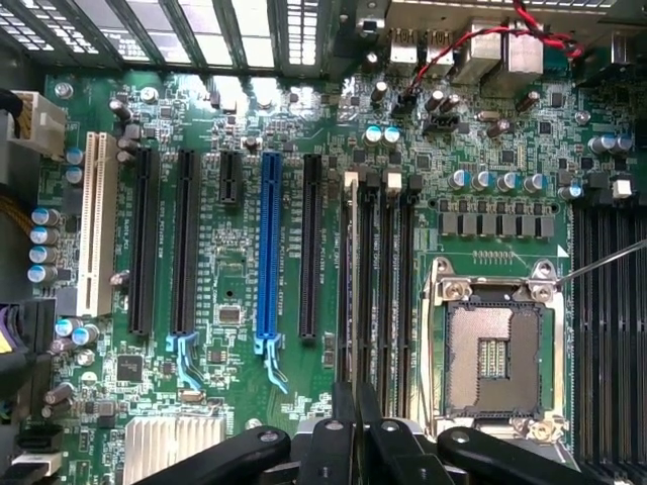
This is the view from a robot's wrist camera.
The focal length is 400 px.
- What depth would a depth sensor at the camera report for the spot at pixel column 330, row 33 (centimeters)? Number only.
= 17.0
- The spot at pixel column 373, row 334 is how far from the camera (centimeters)? Number only.
= 20.2
- what is distance of the spot at pixel column 548, row 384 to the camera
Use centimeters. Number only.
= 20.6
- what depth is the spot at pixel column 308, row 340 at
Use centimeters. Number only.
= 20.1
- What's the depth to the spot at pixel column 35, row 182 (centimeters)? Number only.
= 19.9
